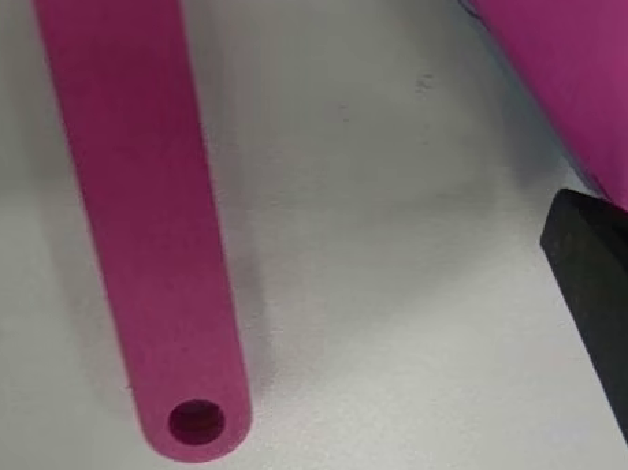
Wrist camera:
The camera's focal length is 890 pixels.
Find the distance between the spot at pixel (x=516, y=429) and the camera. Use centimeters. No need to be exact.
Somewhere near 16 cm.
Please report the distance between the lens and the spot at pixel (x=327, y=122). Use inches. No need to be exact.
Its depth is about 5 in.
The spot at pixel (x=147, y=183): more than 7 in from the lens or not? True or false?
false
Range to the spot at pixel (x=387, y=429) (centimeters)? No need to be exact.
It's about 15 cm away.
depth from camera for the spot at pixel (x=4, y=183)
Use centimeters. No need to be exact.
About 12 cm.
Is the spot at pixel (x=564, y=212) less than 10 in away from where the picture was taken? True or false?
true
